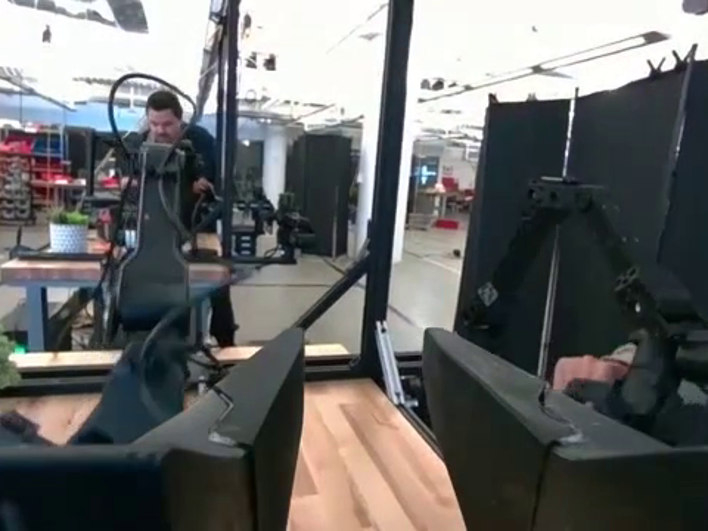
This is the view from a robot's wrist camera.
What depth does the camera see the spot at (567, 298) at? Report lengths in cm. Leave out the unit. 277.0
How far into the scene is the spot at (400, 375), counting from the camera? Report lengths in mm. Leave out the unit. 924
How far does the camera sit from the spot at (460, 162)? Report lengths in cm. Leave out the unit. 527.6
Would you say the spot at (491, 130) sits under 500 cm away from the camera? Yep
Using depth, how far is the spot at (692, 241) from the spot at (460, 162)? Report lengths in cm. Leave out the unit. 345.9
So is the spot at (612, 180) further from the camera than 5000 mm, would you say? Nope
